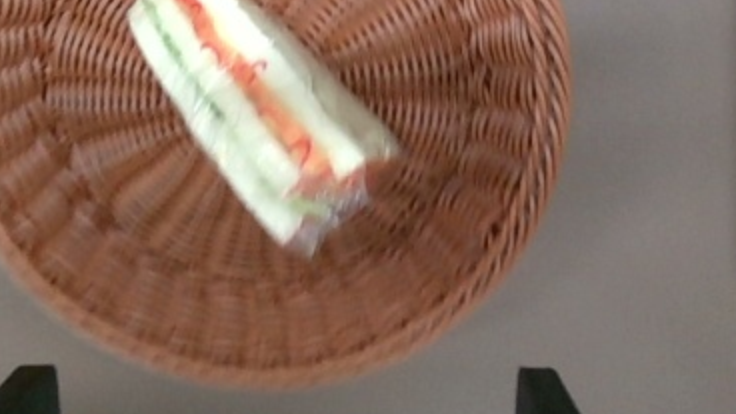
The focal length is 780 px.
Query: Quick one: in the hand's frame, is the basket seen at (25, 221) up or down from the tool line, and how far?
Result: 2.8 centimetres down
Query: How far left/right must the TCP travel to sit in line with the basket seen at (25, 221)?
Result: 14.8 centimetres left
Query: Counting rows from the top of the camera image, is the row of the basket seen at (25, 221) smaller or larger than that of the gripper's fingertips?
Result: smaller
